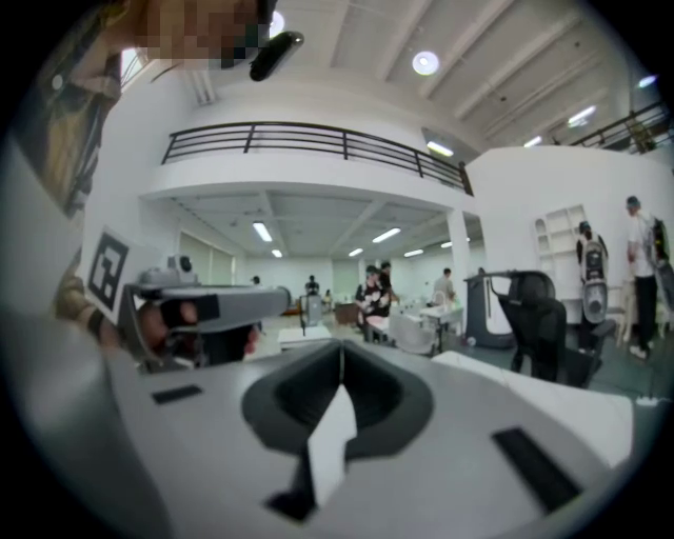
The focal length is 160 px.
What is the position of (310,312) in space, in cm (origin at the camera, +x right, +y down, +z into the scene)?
(-91.3, 135.6, 436.0)

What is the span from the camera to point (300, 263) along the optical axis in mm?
6446

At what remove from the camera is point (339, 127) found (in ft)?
7.324

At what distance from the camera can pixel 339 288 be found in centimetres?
653.9

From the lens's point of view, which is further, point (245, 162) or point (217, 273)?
point (217, 273)

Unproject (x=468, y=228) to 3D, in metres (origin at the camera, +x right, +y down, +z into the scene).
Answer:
(3.764, -1.074, 3.922)

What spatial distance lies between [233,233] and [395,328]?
15.409 ft

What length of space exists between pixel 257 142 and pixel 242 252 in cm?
491.9

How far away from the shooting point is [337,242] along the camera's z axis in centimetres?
527.9

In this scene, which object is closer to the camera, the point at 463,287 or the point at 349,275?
the point at 463,287

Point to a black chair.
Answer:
(537, 317)

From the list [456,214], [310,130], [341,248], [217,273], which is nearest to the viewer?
[310,130]

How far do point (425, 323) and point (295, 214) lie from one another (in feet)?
11.073

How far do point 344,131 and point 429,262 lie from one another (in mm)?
6035

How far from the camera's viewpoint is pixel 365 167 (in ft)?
6.780

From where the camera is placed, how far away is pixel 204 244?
138.45 inches

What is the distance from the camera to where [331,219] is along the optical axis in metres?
3.430

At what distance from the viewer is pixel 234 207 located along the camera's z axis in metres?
2.645
